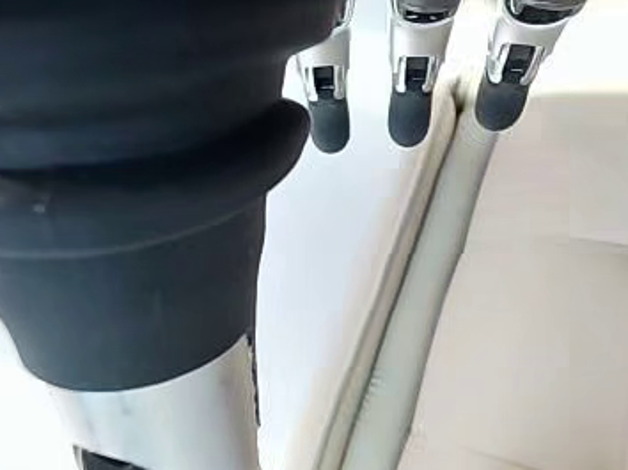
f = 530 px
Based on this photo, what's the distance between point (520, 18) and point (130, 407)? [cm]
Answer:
12.8 cm
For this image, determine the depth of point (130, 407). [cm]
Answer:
6.5 cm
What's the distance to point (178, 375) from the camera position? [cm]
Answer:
6.6 cm
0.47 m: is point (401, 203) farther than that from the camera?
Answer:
Yep
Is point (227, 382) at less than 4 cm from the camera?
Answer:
Nope
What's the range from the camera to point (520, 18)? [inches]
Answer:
5.4 in
